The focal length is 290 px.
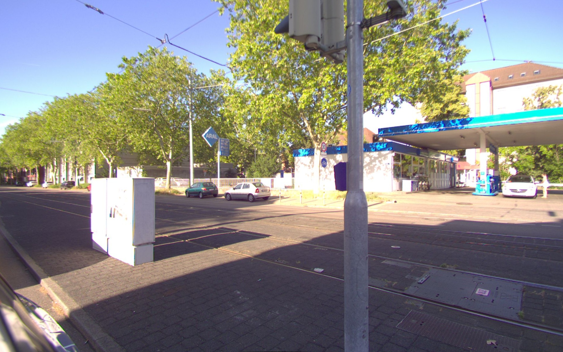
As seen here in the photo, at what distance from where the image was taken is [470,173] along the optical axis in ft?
157

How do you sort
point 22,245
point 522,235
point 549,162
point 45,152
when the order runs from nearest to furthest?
point 22,245, point 522,235, point 549,162, point 45,152

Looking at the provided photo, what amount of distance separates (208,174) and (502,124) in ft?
148

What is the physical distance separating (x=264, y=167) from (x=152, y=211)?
89.8 ft

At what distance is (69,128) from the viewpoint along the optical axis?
38470mm

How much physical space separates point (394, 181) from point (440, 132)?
477cm

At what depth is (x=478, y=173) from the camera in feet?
162

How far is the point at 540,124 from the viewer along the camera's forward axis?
60.3 feet

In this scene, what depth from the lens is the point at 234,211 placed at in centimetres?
1295

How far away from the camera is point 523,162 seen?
4345 centimetres

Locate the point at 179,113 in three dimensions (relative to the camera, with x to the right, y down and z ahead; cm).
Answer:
(-1074, -657, 3209)

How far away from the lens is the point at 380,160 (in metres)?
23.3

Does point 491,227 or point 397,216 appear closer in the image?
point 491,227

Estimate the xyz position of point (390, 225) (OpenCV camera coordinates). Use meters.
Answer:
(3.35, 1.44, 8.65)

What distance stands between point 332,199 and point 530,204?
34.3 ft

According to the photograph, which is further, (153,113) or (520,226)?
(153,113)

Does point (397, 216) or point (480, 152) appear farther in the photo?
point (480, 152)

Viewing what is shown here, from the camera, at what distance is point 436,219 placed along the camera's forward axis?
34.9 ft

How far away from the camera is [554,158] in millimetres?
36323

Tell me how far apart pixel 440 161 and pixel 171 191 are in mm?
30711

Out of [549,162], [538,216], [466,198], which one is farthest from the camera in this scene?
[549,162]

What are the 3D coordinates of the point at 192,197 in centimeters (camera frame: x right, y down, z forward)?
(-787, 199, 2714)

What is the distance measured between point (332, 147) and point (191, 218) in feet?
59.3
